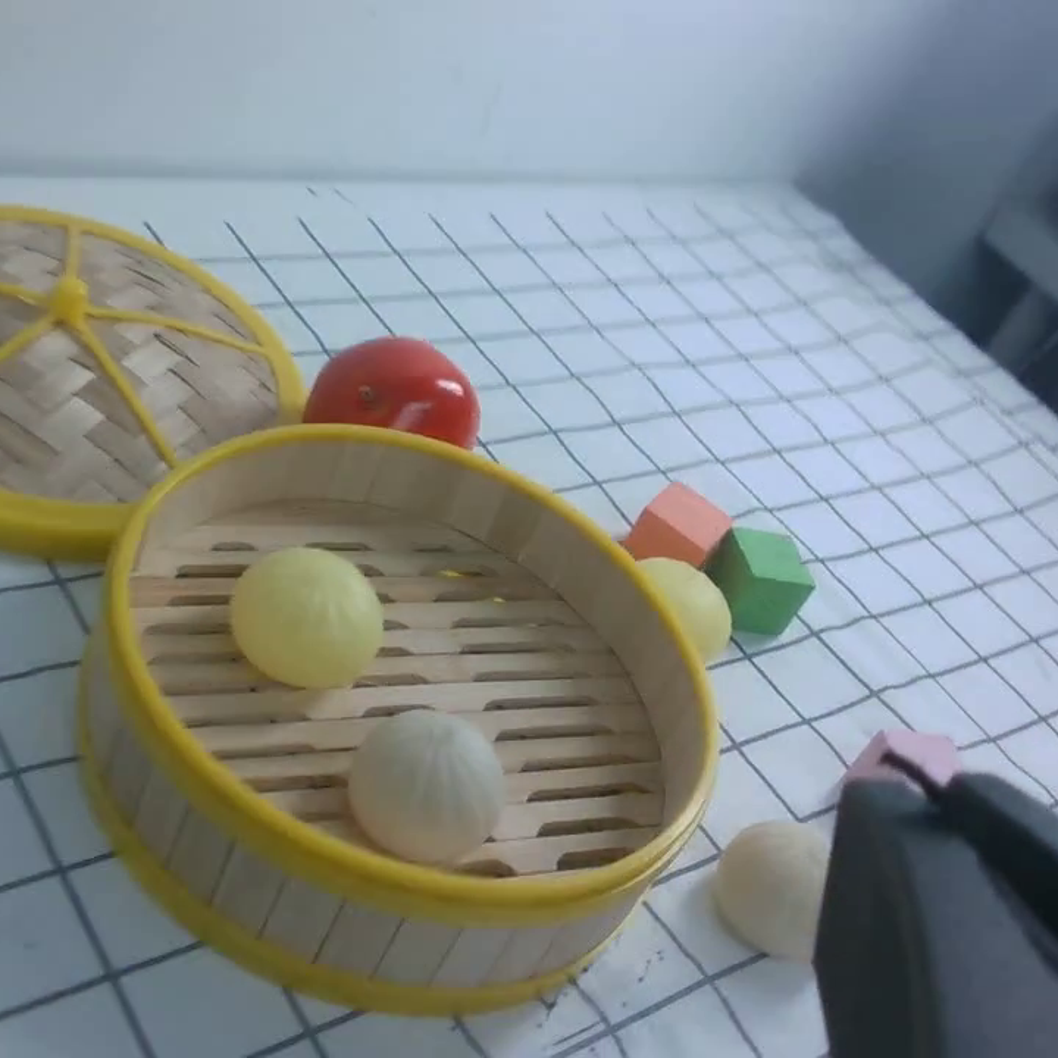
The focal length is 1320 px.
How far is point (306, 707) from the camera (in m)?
0.45
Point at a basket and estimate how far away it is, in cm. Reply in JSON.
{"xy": [534, 644], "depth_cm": 51.8}
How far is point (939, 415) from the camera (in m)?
0.82
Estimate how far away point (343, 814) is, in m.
0.42
